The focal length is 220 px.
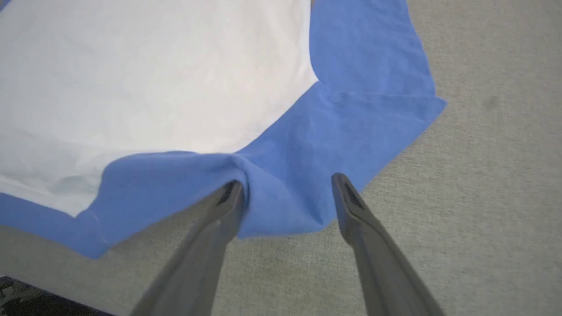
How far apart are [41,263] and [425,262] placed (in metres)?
0.26

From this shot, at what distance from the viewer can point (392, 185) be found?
14.6 cm

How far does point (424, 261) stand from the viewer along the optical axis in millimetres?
130

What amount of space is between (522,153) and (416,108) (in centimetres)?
8.6

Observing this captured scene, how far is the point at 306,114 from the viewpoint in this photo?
15.8 centimetres

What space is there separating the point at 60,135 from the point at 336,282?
227mm

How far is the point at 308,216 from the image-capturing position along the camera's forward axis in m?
0.14

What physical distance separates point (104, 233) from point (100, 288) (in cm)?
3.7

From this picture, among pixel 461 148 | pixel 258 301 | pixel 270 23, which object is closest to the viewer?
pixel 258 301

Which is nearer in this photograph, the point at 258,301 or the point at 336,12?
the point at 258,301

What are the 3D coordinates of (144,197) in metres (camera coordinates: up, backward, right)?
(-0.026, -0.137, -0.087)

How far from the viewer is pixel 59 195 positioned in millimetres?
146

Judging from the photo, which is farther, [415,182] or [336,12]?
[336,12]

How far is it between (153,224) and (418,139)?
0.642 feet

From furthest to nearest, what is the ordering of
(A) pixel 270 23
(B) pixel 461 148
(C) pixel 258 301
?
(A) pixel 270 23 > (B) pixel 461 148 > (C) pixel 258 301

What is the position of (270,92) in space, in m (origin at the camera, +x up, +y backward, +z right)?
(0.049, -0.164, -0.007)

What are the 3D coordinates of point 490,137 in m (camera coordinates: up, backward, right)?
(0.015, -0.158, 0.158)

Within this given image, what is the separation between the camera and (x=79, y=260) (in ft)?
0.47

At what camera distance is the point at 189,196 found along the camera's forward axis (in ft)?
0.44

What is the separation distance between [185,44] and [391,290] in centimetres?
21.3

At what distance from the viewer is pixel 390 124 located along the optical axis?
0.526 ft

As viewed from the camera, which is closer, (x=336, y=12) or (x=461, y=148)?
(x=461, y=148)

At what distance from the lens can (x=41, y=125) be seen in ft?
0.56
